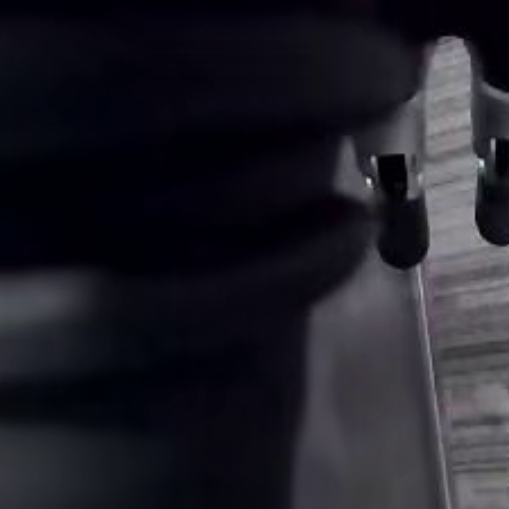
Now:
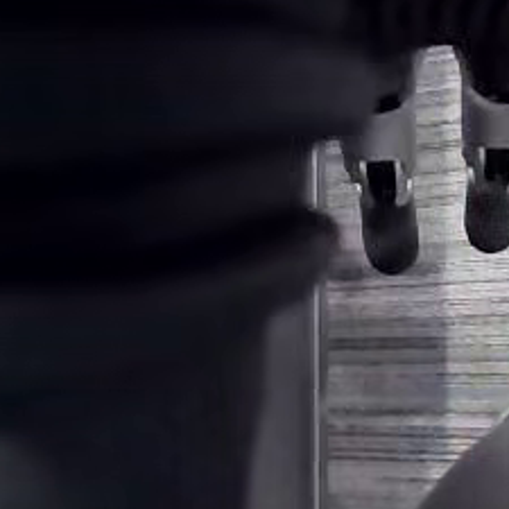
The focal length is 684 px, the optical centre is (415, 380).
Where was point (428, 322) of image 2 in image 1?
out of view
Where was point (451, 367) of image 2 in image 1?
out of view
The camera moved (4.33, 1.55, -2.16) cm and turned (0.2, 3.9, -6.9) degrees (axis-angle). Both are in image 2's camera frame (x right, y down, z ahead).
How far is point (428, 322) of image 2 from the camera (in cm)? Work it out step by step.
Match in image 1: out of view, so can't triangulate
Estimated depth ~ 70.1 cm
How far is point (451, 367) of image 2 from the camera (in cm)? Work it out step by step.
Match in image 1: out of view, so can't triangulate
Estimated depth ~ 69.6 cm
